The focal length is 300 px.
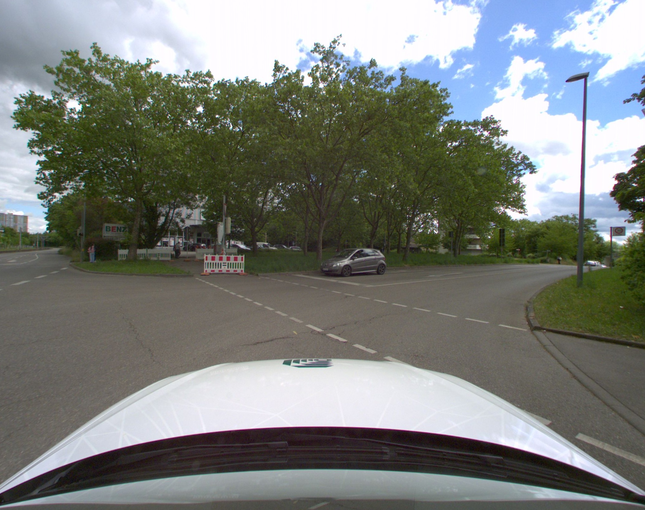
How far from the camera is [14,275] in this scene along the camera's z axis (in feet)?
48.5

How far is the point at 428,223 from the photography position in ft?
189

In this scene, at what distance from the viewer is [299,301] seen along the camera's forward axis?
28.0 feet

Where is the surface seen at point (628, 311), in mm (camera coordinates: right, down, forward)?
(6540, 1174, 6914)

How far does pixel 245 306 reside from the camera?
7.68 meters

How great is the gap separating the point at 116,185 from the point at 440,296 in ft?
80.8

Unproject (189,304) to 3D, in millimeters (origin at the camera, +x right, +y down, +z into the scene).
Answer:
(-3491, 1278, 7636)

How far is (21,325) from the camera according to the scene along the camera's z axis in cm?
533

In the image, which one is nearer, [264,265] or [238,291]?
[238,291]

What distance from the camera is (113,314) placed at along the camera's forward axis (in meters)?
6.38

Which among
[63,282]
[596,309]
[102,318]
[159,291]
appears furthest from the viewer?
[63,282]

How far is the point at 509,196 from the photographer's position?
32.7 meters

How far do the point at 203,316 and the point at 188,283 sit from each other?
6543 millimetres

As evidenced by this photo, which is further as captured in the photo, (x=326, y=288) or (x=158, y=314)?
(x=326, y=288)

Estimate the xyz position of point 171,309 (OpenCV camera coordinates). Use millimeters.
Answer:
(-3703, 1301, 7096)

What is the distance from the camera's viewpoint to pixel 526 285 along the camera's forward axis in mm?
13183

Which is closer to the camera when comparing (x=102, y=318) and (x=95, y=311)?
(x=102, y=318)

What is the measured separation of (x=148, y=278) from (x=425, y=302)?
12508mm

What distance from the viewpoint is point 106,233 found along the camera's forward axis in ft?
91.1

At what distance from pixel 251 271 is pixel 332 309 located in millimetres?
10304

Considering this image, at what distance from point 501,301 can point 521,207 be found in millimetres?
29058

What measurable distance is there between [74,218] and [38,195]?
12.5 m

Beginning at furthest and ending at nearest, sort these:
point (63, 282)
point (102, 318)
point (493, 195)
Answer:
point (493, 195), point (63, 282), point (102, 318)
